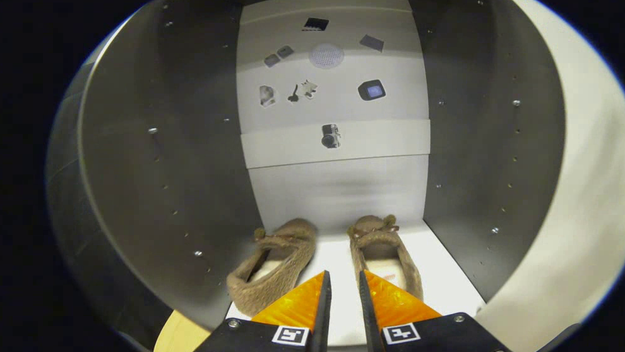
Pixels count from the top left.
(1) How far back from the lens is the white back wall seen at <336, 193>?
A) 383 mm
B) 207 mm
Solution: A) 383 mm
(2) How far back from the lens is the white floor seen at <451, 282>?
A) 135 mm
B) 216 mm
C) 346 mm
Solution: B) 216 mm
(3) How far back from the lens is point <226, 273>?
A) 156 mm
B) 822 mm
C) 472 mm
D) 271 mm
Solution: D) 271 mm
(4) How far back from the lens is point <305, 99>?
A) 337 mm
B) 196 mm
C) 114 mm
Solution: A) 337 mm
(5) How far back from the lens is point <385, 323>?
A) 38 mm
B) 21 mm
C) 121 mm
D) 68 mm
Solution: D) 68 mm
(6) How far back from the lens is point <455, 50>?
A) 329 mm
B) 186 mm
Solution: B) 186 mm
